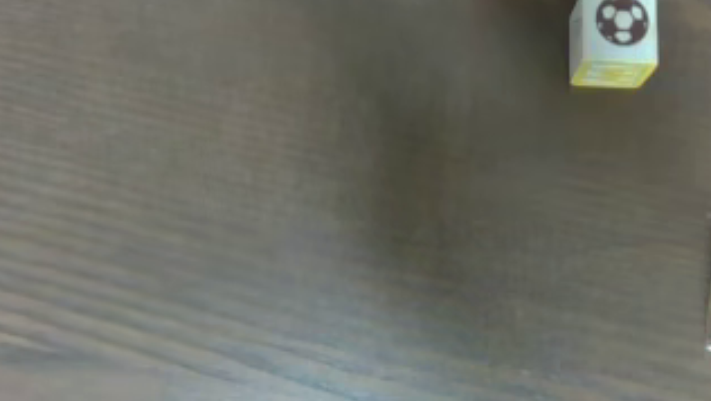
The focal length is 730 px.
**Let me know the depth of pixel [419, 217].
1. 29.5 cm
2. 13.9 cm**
1

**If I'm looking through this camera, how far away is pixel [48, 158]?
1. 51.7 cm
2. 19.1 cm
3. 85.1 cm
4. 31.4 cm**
4

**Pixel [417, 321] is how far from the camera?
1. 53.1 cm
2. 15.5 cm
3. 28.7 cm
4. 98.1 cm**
3

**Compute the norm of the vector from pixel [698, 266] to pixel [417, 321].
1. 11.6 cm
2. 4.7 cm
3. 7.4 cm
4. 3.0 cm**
1

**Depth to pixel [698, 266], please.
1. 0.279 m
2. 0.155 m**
1

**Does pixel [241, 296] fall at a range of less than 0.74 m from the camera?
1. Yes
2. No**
1

